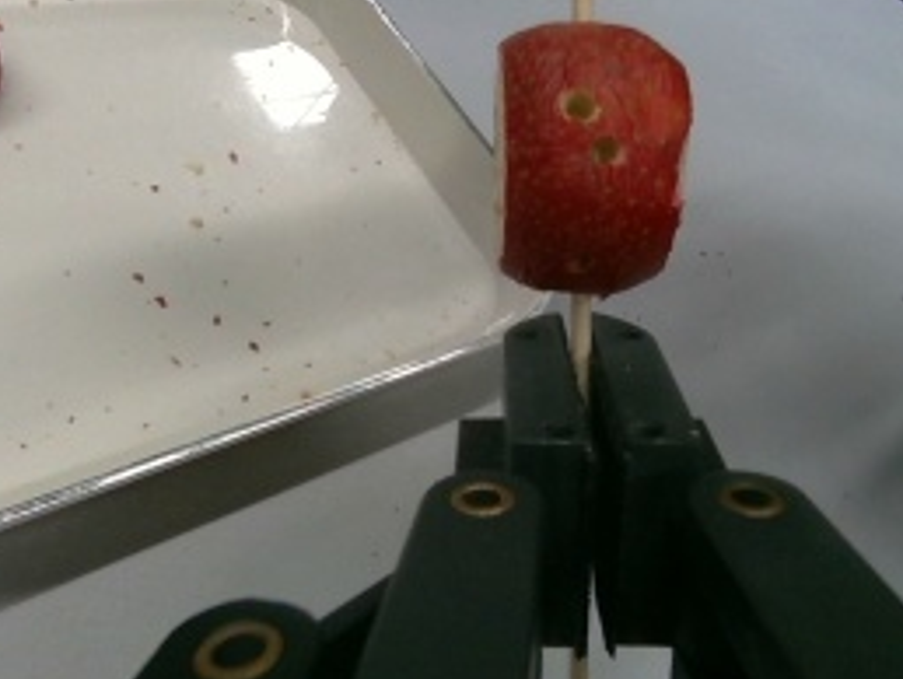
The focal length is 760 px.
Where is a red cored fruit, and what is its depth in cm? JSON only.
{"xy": [593, 82], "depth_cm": 6.8}
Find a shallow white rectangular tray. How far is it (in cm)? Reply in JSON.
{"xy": [99, 274], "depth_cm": 14.6}
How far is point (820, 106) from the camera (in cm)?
29.7
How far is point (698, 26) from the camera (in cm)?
30.5
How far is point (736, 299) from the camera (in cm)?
20.9
